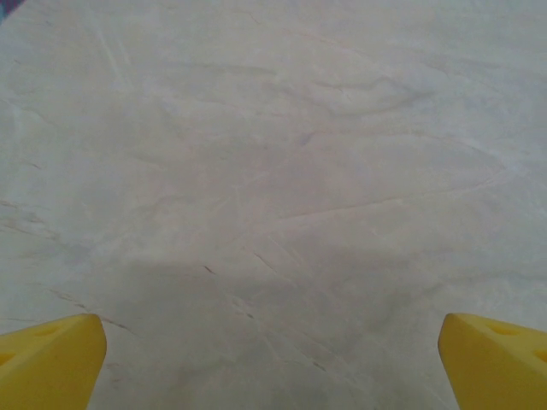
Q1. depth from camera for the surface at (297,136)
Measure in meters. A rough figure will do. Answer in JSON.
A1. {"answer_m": 0.19}

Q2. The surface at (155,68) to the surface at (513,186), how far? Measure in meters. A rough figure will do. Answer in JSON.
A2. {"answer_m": 0.22}

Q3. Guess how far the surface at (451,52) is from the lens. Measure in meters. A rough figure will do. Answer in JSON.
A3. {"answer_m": 0.22}

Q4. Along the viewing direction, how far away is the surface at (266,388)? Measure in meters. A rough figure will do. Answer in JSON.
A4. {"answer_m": 0.12}

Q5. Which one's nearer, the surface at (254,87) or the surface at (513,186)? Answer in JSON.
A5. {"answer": "surface at (513,186)"}

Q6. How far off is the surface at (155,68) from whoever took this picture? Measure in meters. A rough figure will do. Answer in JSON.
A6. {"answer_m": 0.23}

